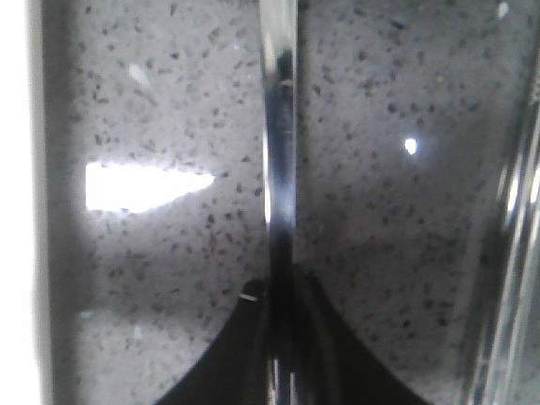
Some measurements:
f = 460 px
**What's the depth to the spot at [370, 257]?
A) 19.1 centimeters
B) 12.2 centimeters**
B)

**What's the depth to the spot at [436, 320]?
A) 18.2 centimeters
B) 8.9 centimeters
C) 12.7 centimeters
D) 26.0 centimeters**
C)

**What's the depth to the spot at [385, 40]?
A) 10.8 centimeters
B) 6.1 centimeters**
A)

**What's the depth to the spot at [22, 88]?
A) 10.9 centimeters
B) 52.3 centimeters
C) 23.8 centimeters**
A)

**What's the depth to the spot at [70, 162]?
A) 5.5 centimeters
B) 11.5 centimeters
C) 2.6 centimeters**
B)

